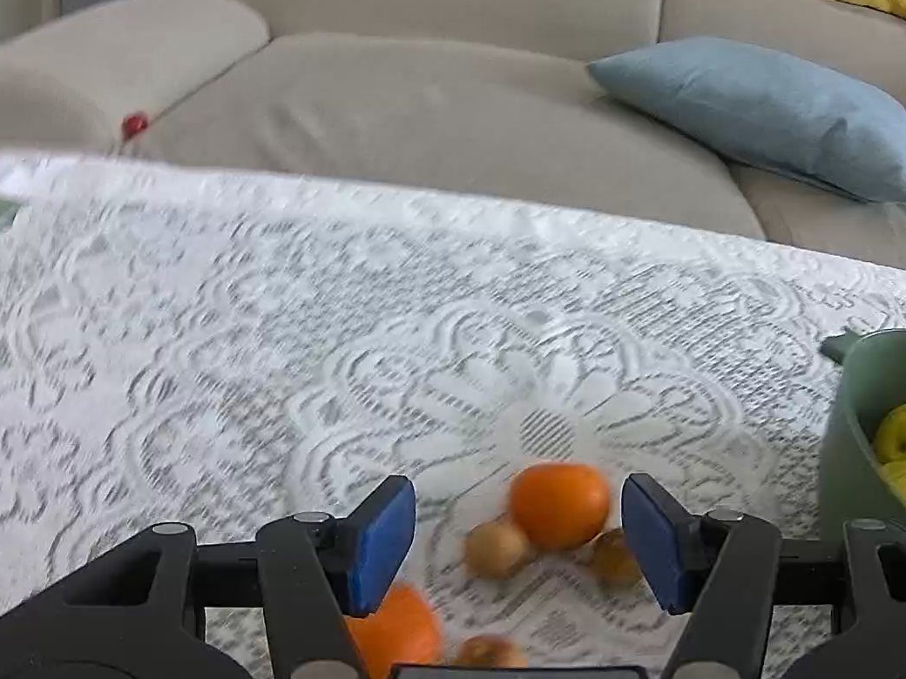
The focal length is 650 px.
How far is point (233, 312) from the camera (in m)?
0.377
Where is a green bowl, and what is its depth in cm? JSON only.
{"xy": [889, 367], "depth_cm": 32.8}
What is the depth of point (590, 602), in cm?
25.9
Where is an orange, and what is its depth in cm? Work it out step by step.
Position in the image: (559, 505)
Edge pixels: (559, 463), (559, 550)
Span in the image = 550 - 463 = 87 px
Actual span ≈ 3.7 cm
Distance = focal length · actual span / span in the image = 650 · 3.7 / 87 = 27.6 cm
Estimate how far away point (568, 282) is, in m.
0.467
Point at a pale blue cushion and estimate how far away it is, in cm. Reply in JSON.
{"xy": [763, 108], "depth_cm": 72.4}
